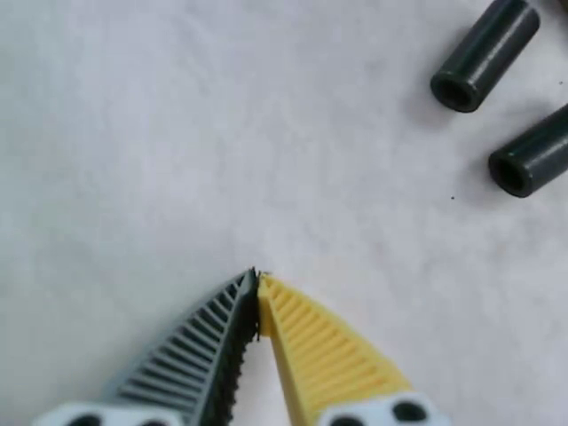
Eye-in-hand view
Input: Tell me how far into the scene the spot at x=234, y=93 sits, measured from the camera. Answer in cm. Answer in JSON.
Output: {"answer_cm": 14.4}
Input: How far from the camera would you say the spot at x=50, y=139 is? Answer in cm. Answer in JSON.
Output: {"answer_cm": 14.3}
Input: Tell me the distance from the viewpoint to the spot at x=304, y=31. Answer in cm. Answer in JSON.
Output: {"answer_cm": 14.6}
Input: Can you tell how far the spot at x=364, y=132 is from the camera? Answer in cm. Answer in JSON.
Output: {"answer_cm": 14.4}
